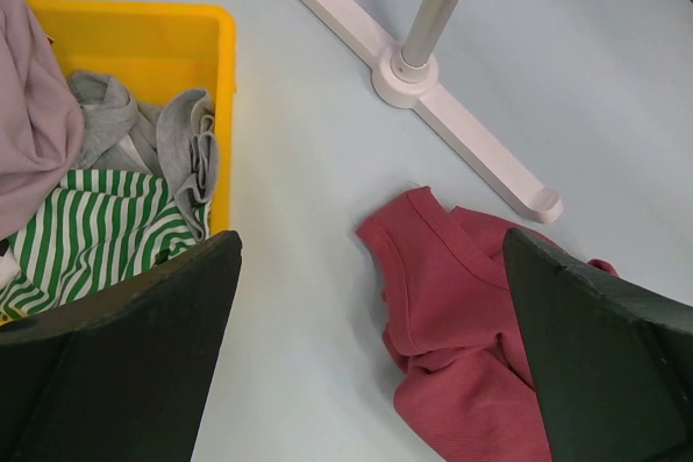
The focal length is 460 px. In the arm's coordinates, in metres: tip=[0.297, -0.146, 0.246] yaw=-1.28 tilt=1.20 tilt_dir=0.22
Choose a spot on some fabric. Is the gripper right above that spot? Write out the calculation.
Fabric: pixel (40, 113)
Going straight down, the gripper lands at: (330, 295)
Error right in the image ~ -0.197 m
Error up in the image ~ 0.109 m
Image right, in the arm's axes = (cos(yaw), sin(yaw)) = (cos(-1.28), sin(-1.28)) = (0.287, -0.958)
Image up, in the arm's axes = (-sin(yaw), cos(yaw)) = (0.958, 0.287)
Move = error right * image right + error up * image up = -0.197 * (0.287, -0.958) + 0.109 * (0.958, 0.287) = (0.048, 0.220) m
Target = tip + move = (0.297, -0.146) + (0.048, 0.220) = (0.345, 0.074) m
Distance to move = sqrt(0.048**2 + 0.220**2) = 0.225 m
Lined up (within 0.02 m)? 0.225 >= 0.02, so no
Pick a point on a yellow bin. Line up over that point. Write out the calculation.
Yellow bin: pixel (164, 49)
Going straight down, the gripper lands at: (330, 295)
Error right in the image ~ -0.148 m
Error up in the image ~ 0.203 m
Image right, in the arm's axes = (cos(yaw), sin(yaw)) = (cos(-1.28), sin(-1.28)) = (0.287, -0.958)
Image up, in the arm's axes = (-sin(yaw), cos(yaw)) = (0.958, 0.287)
Move = error right * image right + error up * image up = -0.148 * (0.287, -0.958) + 0.203 * (0.958, 0.287) = (0.152, 0.200) m
Target = tip + move = (0.297, -0.146) + (0.152, 0.200) = (0.449, 0.054) m
Distance to move = sqrt(0.152**2 + 0.200**2) = 0.251 m
Lined up before the move (within 0.02 m)? 0.251 >= 0.02, so no
